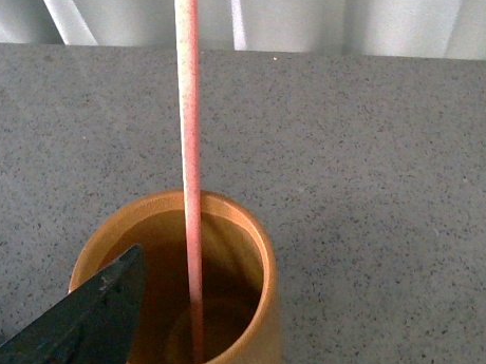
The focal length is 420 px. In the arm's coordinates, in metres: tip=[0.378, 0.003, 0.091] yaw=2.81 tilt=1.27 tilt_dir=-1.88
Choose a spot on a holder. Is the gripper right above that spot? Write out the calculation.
Holder: at (238, 348)
Where the gripper would land: below the picture
Error right in the picture: about -0.025 m
Error up in the picture: about -0.001 m
Picture right, in the arm's axes = (cos(yaw), sin(yaw)) = (cos(2.81), sin(2.81)) = (-0.946, 0.326)
Picture up, in the arm's axes = (-sin(yaw), cos(yaw)) = (-0.326, -0.946)
Move = error right * picture right + error up * picture up = -0.025 * (-0.946, 0.326) + (-0.001) * (-0.326, -0.946) = (0.024, -0.007) m
Goal = tip + move = (0.378, 0.003) + (0.024, -0.007) = (0.402, -0.004) m
Distance to move = sqrt(0.024^2 + (-0.007)^2) = 0.025 m
Lined up (within 0.02 m)? 0.025 >= 0.02, so no
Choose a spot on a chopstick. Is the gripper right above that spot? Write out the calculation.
Chopstick: at (187, 137)
Where the gripper would land: below the picture
Error right in the picture: about -0.044 m
Error up in the picture: about 0.067 m
Picture right, in the arm's axes = (cos(yaw), sin(yaw)) = (cos(2.81), sin(2.81)) = (-0.946, 0.326)
Picture up, in the arm's axes = (-sin(yaw), cos(yaw)) = (-0.326, -0.946)
Move = error right * picture right + error up * picture up = -0.044 * (-0.946, 0.326) + 0.067 * (-0.326, -0.946) = (0.020, -0.078) m
Goal = tip + move = (0.378, 0.003) + (0.020, -0.078) = (0.398, -0.075) m
Distance to move = sqrt(0.020^2 + (-0.078)^2) = 0.081 m
Lined up (within 0.02 m)? 0.081 >= 0.02, so no
